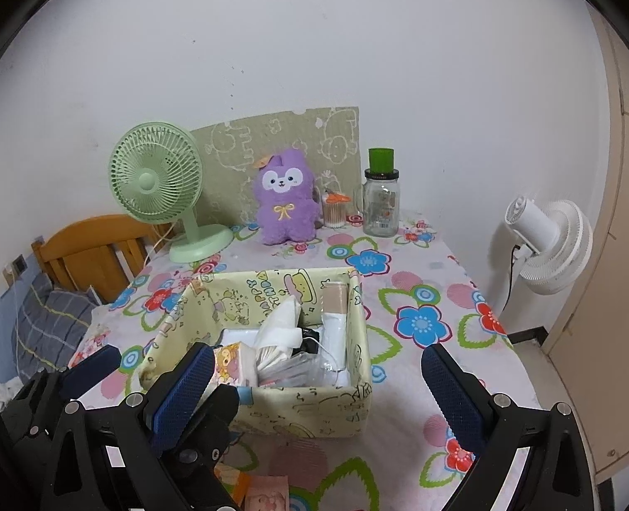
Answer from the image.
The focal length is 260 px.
Distance, the point at (432, 382) to the point at (401, 372)? Report lengths in meters. Roughly is fine. Reply in plain English.
Answer:
Best guess: 0.18 metres.
What's the camera's distance to the point at (401, 372)? Report lengths in meters. Roughly is fine. Reply in plain English.
Answer:
Roughly 0.25 metres from the viewpoint.
Please identify which of the point at (432, 382) and the point at (382, 355) is nearest the camera. Reply in plain English.
Answer:
The point at (432, 382) is closer to the camera.
In this picture, how far from the camera is the point at (138, 118)? Report lengths in meters. Roughly is fine. Reply in plain English.
Answer:
It's roughly 0.51 metres from the lens.
I want to know how far the point at (517, 202) is from the camera. Report lengths in meters. Roughly is fine. Reply in plain English.
Answer:
Its depth is about 0.50 metres.
